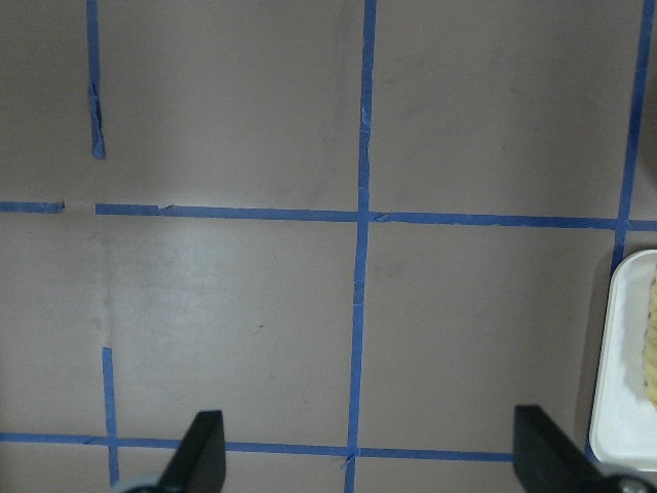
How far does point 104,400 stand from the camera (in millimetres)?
479

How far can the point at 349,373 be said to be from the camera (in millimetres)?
467

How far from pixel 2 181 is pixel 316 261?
0.988 feet

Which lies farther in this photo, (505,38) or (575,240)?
(575,240)

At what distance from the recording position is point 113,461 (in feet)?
1.611

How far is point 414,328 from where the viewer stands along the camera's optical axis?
458mm

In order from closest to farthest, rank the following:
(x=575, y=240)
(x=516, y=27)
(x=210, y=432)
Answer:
1. (x=210, y=432)
2. (x=516, y=27)
3. (x=575, y=240)

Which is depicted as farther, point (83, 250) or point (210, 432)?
point (83, 250)

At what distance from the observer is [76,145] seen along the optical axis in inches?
17.09

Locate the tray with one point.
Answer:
(621, 390)

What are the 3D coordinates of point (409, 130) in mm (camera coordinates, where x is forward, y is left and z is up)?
(426, -70, 103)

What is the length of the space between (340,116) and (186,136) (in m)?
0.140

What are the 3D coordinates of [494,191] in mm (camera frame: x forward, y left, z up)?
(433, -148, 50)

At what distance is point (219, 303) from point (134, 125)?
180 millimetres

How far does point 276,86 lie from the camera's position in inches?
16.61

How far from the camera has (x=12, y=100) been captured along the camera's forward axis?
42.8 centimetres

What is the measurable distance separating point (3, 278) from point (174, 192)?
0.625 ft

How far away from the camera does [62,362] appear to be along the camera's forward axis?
0.473 m
